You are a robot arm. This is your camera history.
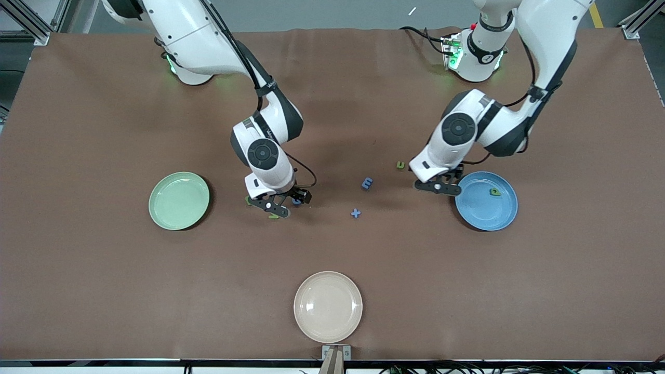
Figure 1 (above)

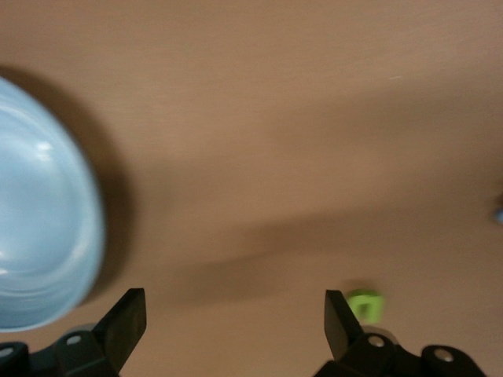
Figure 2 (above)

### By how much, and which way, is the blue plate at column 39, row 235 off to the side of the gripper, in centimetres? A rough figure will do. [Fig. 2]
left 15

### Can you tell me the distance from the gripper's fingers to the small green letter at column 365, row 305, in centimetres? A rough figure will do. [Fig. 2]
11

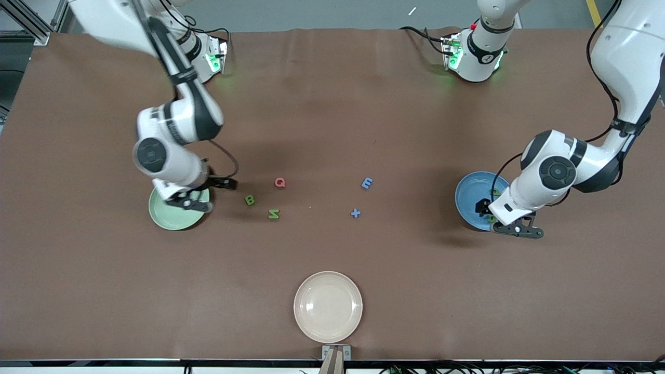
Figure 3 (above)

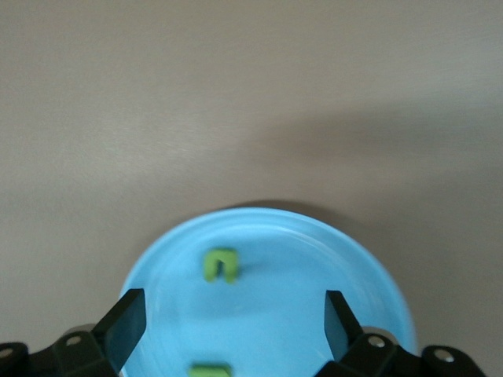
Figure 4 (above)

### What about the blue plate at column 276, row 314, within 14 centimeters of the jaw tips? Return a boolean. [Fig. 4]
True

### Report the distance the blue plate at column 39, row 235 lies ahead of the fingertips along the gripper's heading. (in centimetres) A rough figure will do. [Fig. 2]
7

